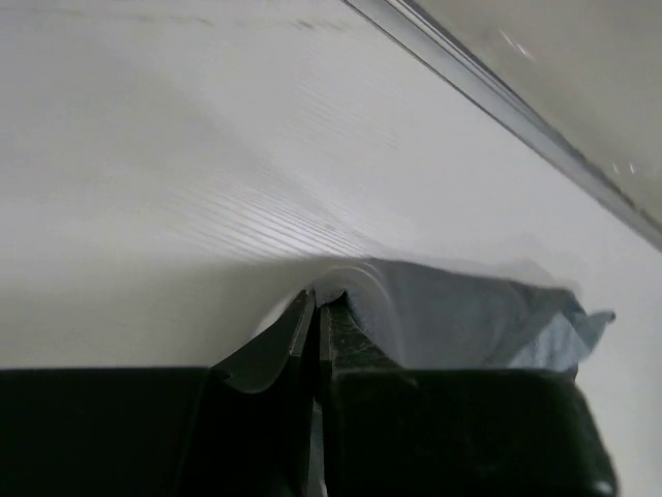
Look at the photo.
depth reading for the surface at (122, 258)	0.213m
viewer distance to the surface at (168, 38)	0.221m
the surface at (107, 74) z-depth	0.207m
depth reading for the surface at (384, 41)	0.292m
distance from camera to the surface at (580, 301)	0.416m
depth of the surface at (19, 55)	0.190m
